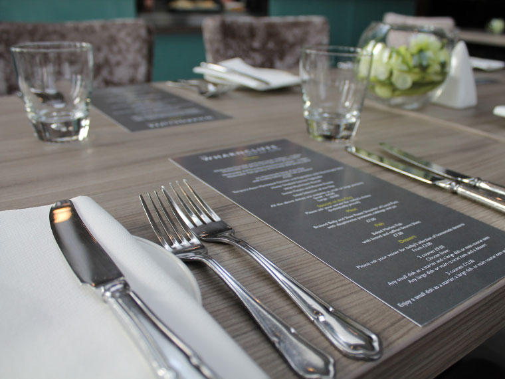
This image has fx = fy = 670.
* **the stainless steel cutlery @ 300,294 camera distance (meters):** 0.417
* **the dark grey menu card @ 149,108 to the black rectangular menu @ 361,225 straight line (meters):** 0.401
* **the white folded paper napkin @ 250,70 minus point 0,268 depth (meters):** 0.575
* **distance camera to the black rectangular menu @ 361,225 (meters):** 0.504
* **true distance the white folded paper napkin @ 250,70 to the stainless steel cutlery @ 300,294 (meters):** 0.624
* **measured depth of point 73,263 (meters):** 0.419
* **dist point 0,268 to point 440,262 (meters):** 0.291
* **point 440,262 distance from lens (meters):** 0.459
